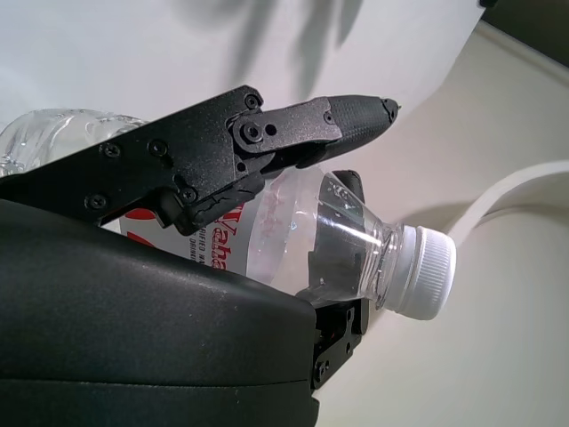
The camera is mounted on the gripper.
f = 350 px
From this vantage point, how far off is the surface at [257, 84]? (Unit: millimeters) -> 306
